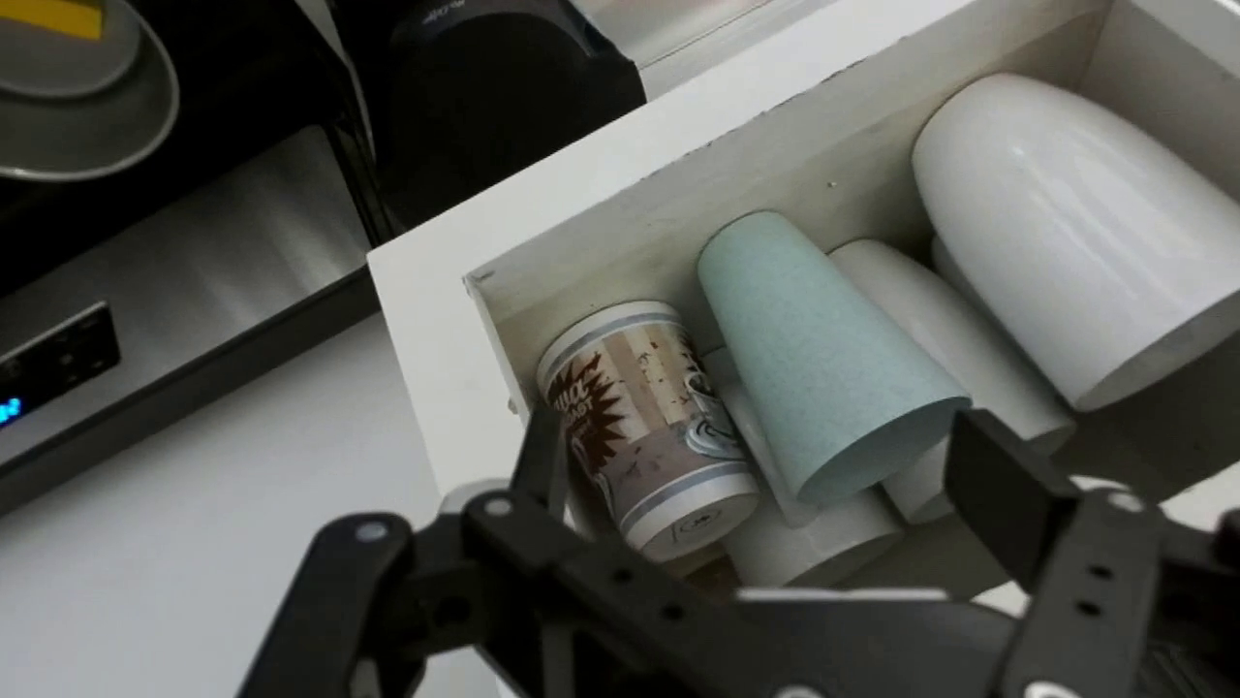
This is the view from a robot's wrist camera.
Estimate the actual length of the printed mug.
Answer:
0.132m
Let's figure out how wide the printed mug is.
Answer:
0.075m
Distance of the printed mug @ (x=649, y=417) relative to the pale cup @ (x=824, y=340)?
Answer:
0.089m
